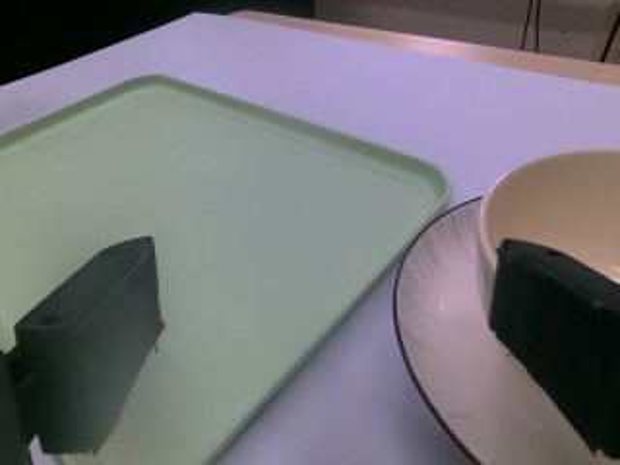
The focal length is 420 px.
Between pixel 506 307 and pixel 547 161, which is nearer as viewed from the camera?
pixel 506 307

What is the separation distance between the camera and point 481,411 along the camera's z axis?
7.01 inches

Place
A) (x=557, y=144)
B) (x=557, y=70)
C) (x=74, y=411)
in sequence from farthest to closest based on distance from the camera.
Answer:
(x=557, y=70) > (x=557, y=144) > (x=74, y=411)

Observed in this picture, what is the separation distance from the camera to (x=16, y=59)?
64.2 centimetres

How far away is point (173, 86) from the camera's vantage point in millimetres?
448

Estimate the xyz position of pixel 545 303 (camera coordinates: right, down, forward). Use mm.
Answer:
(45, 14, 83)

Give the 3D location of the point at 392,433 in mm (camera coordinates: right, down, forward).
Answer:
(34, 84, 179)

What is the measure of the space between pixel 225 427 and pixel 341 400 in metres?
0.053

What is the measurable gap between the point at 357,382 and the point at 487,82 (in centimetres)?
34.2

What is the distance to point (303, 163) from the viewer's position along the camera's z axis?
1.064ft

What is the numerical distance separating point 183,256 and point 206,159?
108 mm

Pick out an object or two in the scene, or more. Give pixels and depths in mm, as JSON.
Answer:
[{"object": "cream bowl", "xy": [613, 208], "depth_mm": 191}, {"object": "white dark-rimmed plate", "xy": [442, 320], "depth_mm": 205}, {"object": "green tray", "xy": [196, 194], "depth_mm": 306}]

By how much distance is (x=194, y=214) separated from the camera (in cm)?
29.0

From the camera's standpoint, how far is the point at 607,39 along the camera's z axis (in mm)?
1288

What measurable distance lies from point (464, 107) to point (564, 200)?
0.699 ft

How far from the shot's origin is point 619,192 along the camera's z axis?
189 mm

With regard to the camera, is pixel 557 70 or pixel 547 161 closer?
pixel 547 161

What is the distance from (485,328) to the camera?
8.18 inches
